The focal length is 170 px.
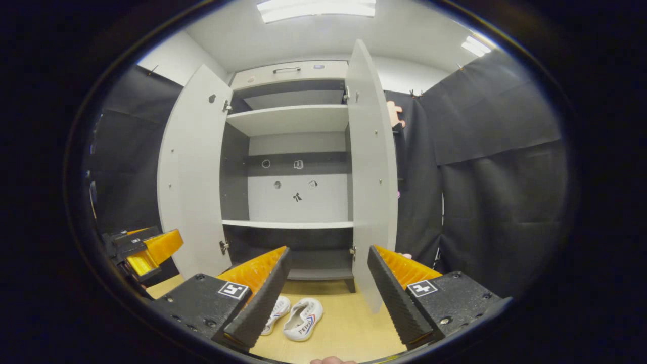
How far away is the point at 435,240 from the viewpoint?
99.0cm

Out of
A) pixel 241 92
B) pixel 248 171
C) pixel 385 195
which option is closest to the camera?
pixel 385 195

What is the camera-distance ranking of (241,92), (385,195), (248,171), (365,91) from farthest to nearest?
(248,171), (241,92), (365,91), (385,195)

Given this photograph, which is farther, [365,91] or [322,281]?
[322,281]

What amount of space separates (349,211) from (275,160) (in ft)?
1.471

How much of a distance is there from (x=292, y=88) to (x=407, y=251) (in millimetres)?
1341

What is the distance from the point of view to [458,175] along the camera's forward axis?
817 mm

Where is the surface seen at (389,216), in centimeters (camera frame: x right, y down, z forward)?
(10.1, 5.3, 23.8)

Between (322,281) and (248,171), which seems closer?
(322,281)

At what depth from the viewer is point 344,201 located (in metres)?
0.761

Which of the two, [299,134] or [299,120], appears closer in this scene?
[299,120]

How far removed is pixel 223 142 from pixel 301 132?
0.387m

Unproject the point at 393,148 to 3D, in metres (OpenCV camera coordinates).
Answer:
(0.109, -0.069, 0.238)

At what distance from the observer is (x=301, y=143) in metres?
0.769

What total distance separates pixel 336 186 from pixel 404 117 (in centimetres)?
87.1

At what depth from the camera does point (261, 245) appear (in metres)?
0.729

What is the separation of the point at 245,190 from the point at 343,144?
0.546 metres

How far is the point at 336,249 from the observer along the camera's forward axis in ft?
2.299

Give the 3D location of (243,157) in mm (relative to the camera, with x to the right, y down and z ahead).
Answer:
(-396, -158, 704)

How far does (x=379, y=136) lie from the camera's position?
265 mm

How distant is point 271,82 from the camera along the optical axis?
512 mm

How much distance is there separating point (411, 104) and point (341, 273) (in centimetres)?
141.1

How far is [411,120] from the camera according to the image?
1.037 metres
